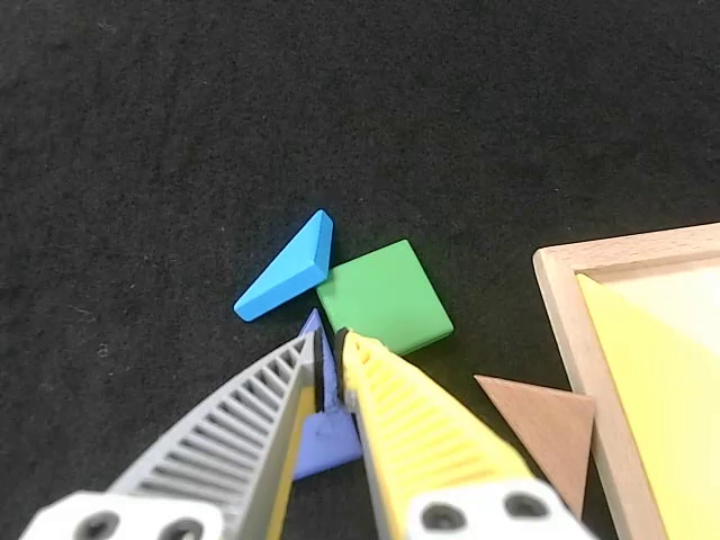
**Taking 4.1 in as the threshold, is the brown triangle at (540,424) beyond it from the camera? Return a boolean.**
true

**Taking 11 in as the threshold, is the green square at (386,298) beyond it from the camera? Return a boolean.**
false

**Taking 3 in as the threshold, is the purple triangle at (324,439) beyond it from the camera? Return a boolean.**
true

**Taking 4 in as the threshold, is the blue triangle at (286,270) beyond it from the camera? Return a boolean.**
true

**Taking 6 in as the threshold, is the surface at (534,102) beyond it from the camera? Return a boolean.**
true

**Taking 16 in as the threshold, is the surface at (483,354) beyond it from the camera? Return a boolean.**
false

